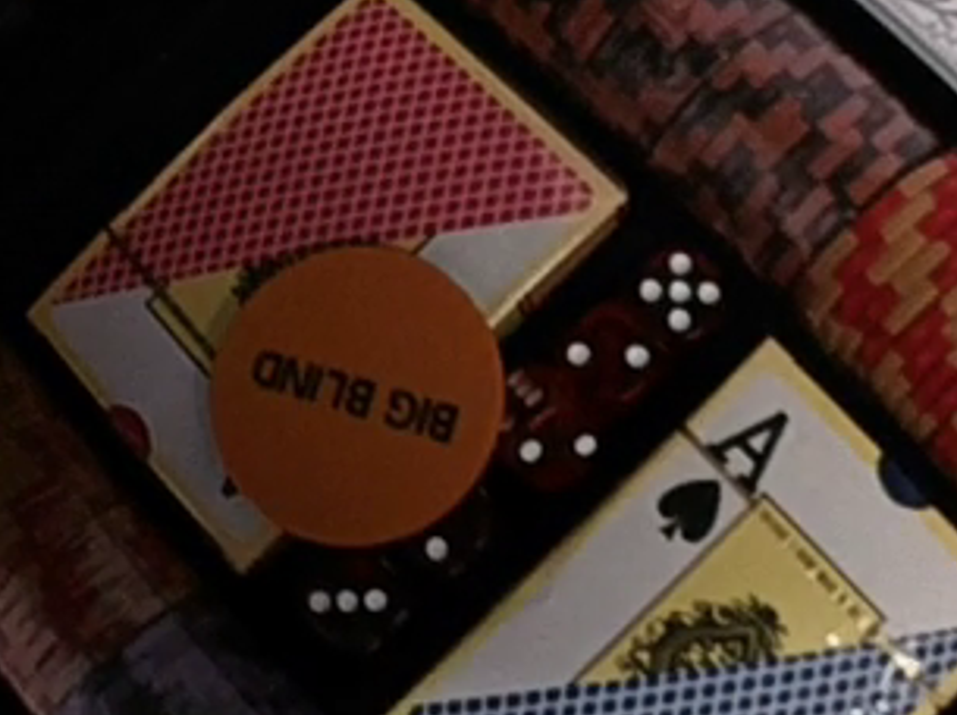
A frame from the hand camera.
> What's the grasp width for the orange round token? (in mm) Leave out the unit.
48
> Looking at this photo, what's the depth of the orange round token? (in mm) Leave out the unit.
169
